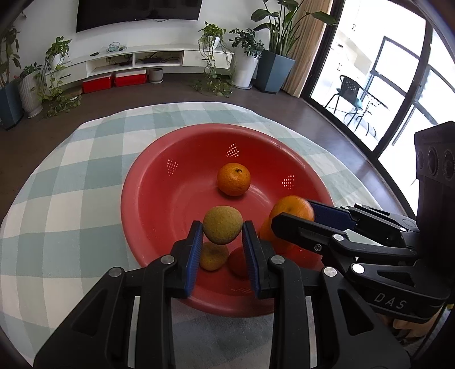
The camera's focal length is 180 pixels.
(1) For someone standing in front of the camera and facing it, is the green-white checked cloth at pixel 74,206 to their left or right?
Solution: right
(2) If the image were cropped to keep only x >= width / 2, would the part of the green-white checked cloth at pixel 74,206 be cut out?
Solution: yes
